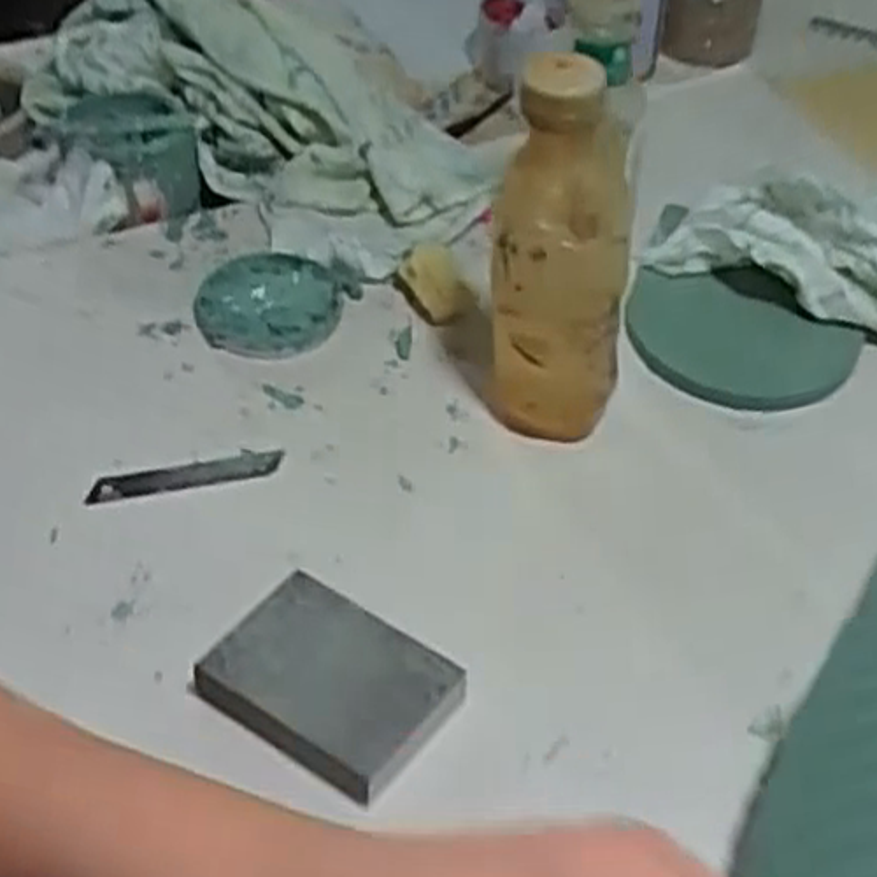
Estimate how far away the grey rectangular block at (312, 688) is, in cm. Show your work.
Endpoints: (239, 622), (424, 745)
Real span ≈ 9.7 cm
Span in the image = sqrt((424 - 239)^2 + (745 - 622)^2) = 222 px
Focal length ≈ 1280 px
Depth = focal length * real span / span in the image = 1280 * 9.7 / 222 = 55.9 cm
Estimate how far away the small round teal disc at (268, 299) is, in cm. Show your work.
Endpoints: (192, 305), (342, 305)
Real span ≈ 8.8 cm
Span in the image = 342 - 192 = 150 px
Depth = focal length * real span / span in the image = 1280 * 8.8 / 150 = 75.1 cm
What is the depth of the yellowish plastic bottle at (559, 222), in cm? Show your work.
Endpoints: (574, 51), (554, 440)
Real span ≈ 19.3 cm
Span in the image = sqrt((574 - 554)^2 + (440 - 51)^2) = 390 px
Depth = focal length * real span / span in the image = 1280 * 19.3 / 390 = 63.3 cm
